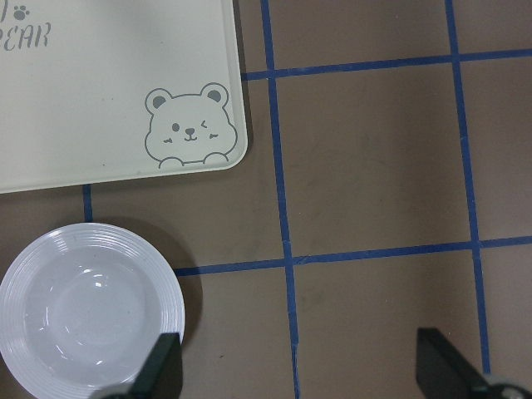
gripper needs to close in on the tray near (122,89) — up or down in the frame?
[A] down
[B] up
B
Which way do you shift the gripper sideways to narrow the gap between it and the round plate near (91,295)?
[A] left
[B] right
A
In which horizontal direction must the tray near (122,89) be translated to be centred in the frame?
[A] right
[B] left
A
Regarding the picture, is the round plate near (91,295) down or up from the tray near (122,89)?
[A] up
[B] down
B
